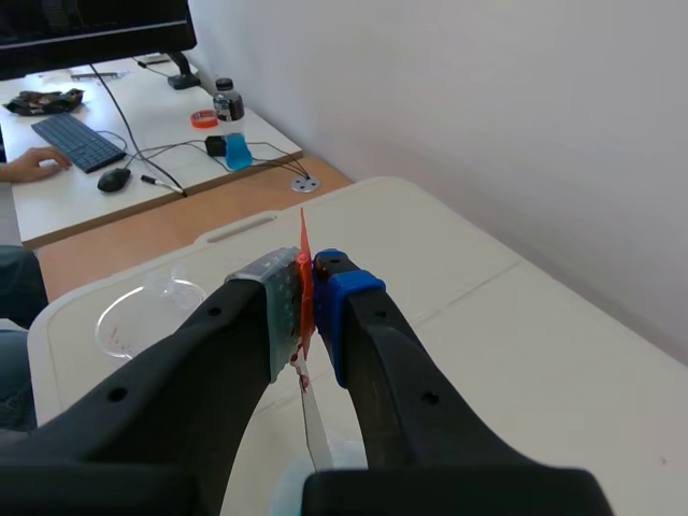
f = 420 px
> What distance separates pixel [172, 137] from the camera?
48.9 in
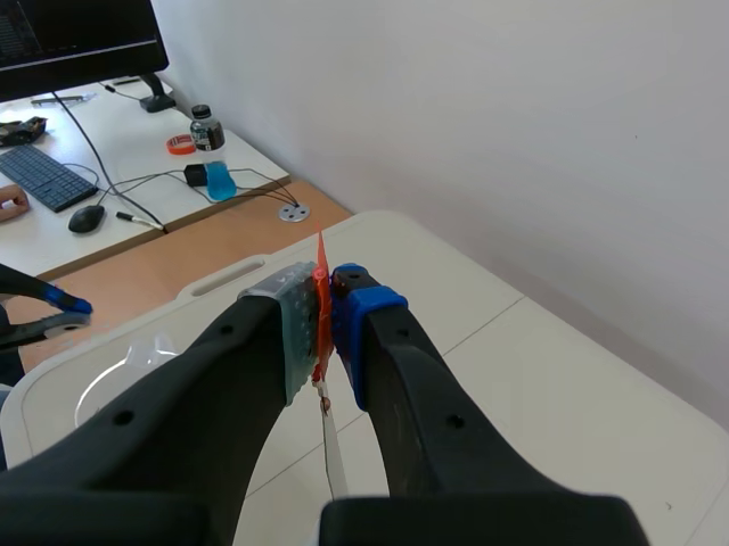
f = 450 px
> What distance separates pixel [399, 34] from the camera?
27.8 in
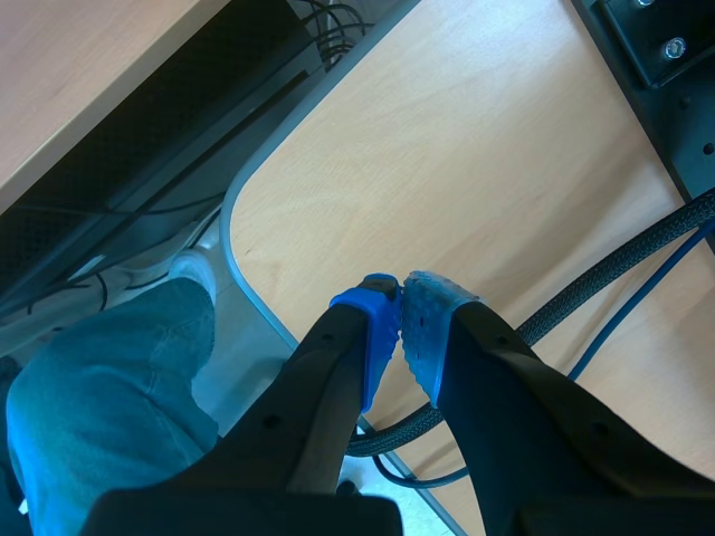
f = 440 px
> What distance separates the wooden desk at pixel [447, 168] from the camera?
9.7 in
